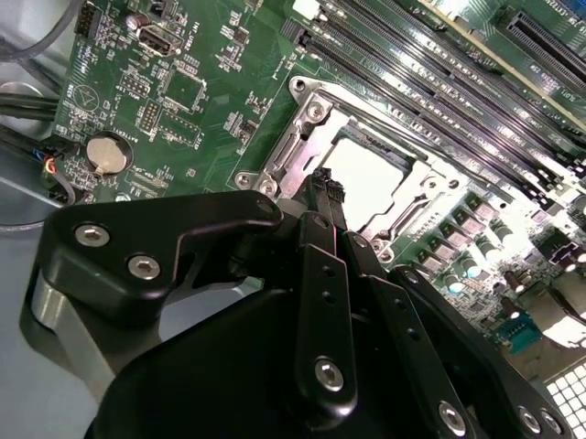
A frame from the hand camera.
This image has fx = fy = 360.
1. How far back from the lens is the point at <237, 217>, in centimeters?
about 10.0 cm
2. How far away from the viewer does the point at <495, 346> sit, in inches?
about 9.7 in
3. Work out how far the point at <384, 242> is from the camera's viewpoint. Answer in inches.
about 7.9 in
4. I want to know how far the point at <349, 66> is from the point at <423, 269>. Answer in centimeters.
about 12.3 cm
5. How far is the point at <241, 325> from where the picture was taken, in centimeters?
about 7.5 cm
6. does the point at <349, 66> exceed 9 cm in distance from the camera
yes
